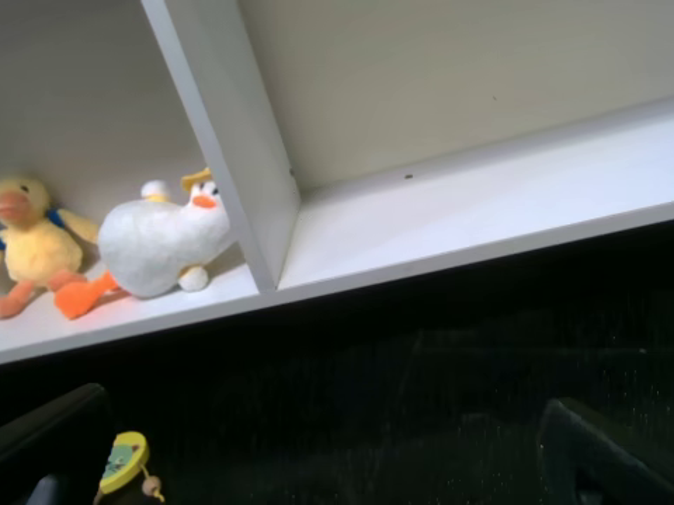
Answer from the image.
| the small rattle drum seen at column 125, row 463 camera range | 12.5 inches |
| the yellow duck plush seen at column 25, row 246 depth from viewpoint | 16.6 inches |
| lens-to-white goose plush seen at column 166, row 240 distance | 13.2 inches |
